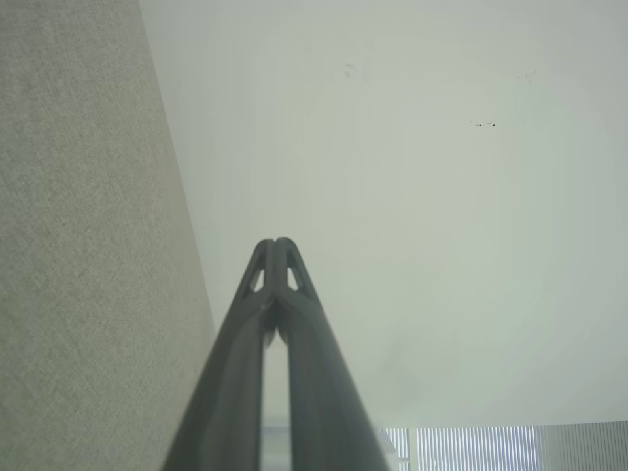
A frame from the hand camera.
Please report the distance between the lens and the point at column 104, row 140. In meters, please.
It's roughly 0.224 meters from the lens.
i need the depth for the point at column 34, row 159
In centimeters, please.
The depth is 15.8 centimeters.
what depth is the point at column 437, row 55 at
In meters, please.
Around 0.526 meters.
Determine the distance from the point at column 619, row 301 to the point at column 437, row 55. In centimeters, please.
Close to 81.0 centimeters.
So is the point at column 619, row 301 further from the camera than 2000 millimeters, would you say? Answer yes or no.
No.
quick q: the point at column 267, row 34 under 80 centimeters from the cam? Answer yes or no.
Yes.
